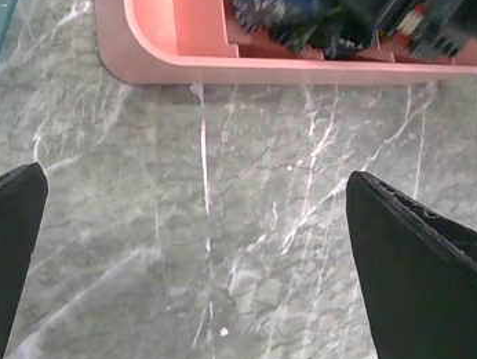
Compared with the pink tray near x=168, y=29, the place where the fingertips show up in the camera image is lower.
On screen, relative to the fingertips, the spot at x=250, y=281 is lower.
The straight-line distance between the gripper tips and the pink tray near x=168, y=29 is 22.6 centimetres.
